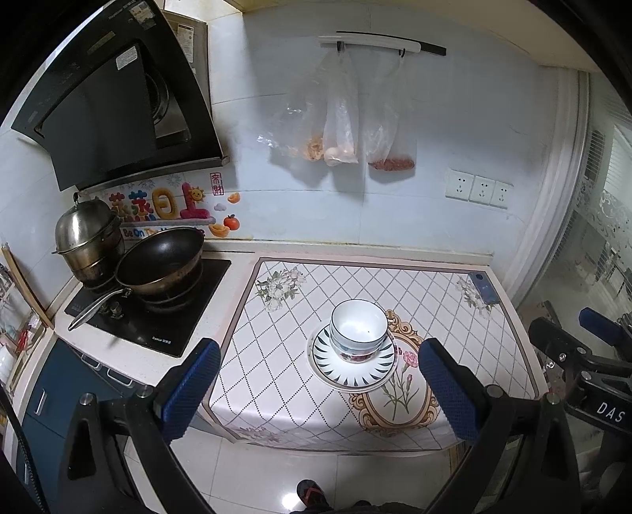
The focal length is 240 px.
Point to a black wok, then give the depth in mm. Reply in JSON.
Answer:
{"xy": [161, 261], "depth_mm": 695}

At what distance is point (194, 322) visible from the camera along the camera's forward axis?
593mm

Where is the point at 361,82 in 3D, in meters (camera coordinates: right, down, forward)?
(0.115, -0.470, 0.469)

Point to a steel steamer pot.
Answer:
(88,237)

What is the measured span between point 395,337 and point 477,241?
20.10 inches

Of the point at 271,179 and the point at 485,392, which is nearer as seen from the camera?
the point at 485,392

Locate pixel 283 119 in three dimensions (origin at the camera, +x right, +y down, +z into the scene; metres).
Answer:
(-0.080, -0.365, 0.504)

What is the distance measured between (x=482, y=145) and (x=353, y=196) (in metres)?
0.448

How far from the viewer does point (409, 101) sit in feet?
1.558

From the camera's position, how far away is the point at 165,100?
415mm

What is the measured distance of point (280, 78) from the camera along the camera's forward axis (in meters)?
0.485

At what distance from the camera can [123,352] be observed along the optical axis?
1.592 ft

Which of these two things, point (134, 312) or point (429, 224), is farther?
point (429, 224)

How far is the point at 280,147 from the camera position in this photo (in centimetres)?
55.9

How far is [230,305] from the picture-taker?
65.4 cm

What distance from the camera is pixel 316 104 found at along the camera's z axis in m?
0.476

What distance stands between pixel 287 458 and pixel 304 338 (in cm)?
81.3

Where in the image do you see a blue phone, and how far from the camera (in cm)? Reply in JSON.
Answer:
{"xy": [484, 287], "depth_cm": 68.5}

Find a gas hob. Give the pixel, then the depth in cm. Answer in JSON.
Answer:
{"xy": [149, 308], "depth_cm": 61.0}

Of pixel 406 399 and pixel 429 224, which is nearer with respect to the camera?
pixel 406 399

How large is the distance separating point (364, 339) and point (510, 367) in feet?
1.422
